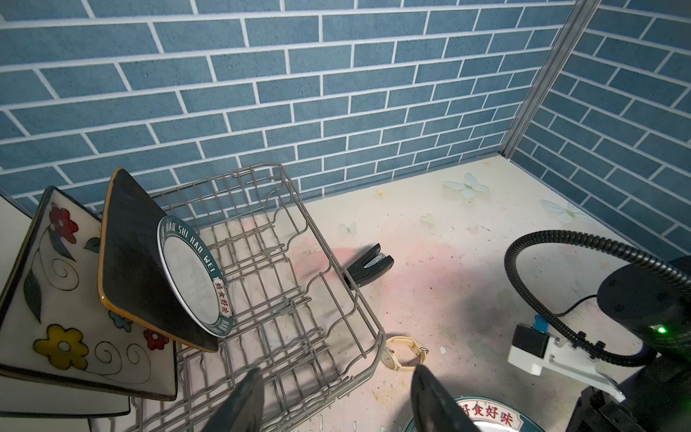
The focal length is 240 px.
Q1. Grasp planning: width of the stapler?
A: 3.4 cm B: 4.9 cm
A1. B

Q2. Which one's nearer, the stapler or the flowered plate at (55, 280)?
A: the stapler B: the flowered plate
A2. B

Q3. Which is closer: the black square plate at (127, 243), the wristwatch?
A: the wristwatch B: the black square plate
A3. B

